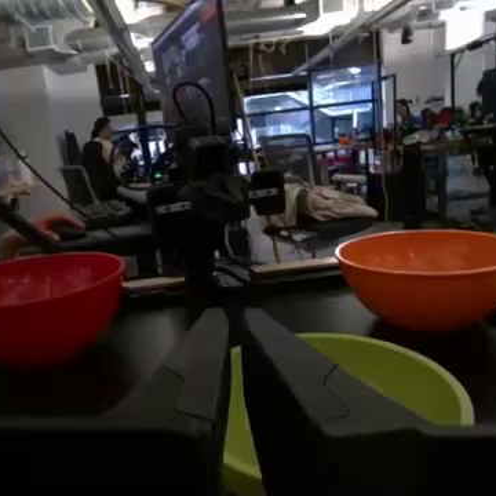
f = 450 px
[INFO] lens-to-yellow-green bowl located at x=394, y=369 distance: 13.7 inches.
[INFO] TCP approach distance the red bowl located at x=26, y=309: 13.0 inches.
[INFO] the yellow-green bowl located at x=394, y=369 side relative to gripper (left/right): Right.
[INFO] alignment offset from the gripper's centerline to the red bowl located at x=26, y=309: Left 7.2 inches; down 6.7 inches.
